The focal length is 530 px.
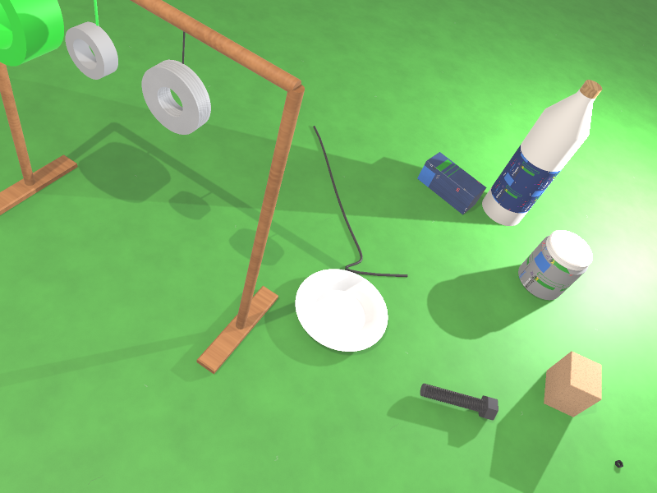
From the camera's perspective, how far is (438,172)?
1.057 m

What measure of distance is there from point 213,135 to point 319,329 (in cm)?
46.1

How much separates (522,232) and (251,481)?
2.372ft

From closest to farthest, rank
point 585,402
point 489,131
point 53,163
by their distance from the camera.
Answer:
point 585,402 < point 53,163 < point 489,131

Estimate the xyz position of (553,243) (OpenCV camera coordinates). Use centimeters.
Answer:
(39.0, -0.5, 91.4)

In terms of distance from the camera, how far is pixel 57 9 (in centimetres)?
55.2

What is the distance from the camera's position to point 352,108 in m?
1.200

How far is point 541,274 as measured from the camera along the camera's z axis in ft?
3.073

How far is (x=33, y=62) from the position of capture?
3.385ft

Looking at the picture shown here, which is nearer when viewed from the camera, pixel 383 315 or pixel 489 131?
pixel 383 315

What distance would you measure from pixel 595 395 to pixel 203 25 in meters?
0.727

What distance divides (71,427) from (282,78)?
1.625ft

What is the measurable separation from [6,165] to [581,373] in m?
0.971

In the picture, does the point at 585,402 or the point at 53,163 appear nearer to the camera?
the point at 585,402

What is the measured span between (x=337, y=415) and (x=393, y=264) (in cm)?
30.3

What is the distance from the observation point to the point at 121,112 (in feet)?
3.300

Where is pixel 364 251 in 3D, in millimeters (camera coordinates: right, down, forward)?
(64, 8, 941)

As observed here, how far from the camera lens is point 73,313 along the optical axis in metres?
0.736

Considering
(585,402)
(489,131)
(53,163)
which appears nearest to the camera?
(585,402)

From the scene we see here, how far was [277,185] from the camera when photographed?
546 mm

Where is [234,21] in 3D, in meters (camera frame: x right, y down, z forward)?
(-0.232, -0.555, 1.303)

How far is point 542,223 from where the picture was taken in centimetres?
111.2
